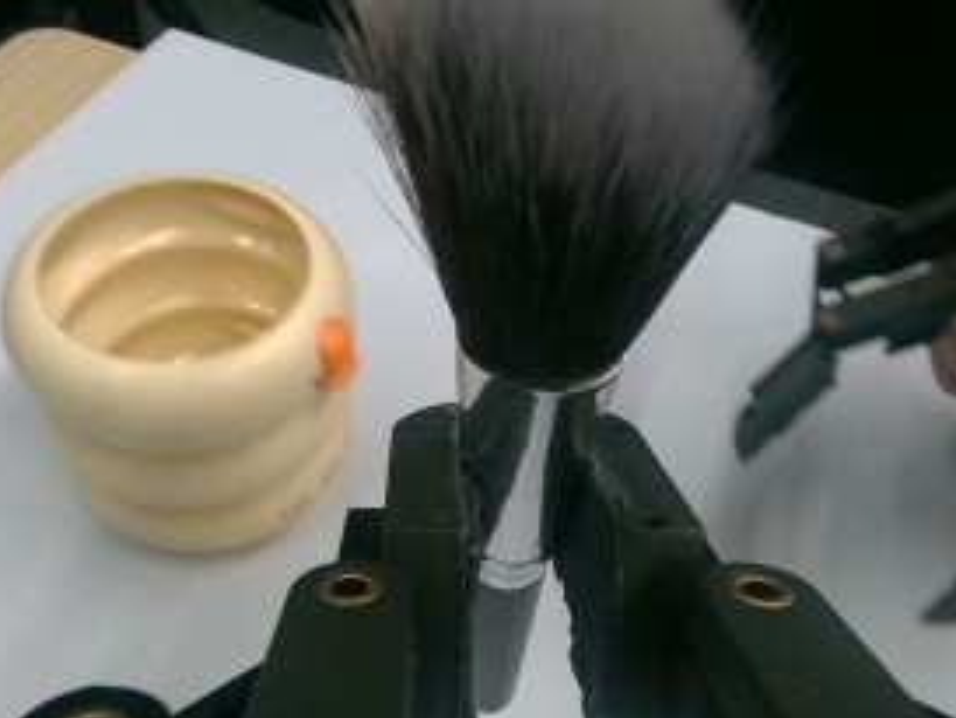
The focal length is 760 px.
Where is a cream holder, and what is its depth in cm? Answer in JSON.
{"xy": [176, 288], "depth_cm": 27.3}
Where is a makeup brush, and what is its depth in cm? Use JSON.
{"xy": [572, 113], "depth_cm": 6.1}
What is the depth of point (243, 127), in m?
0.411
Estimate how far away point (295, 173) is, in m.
0.395
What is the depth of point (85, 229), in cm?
23.7
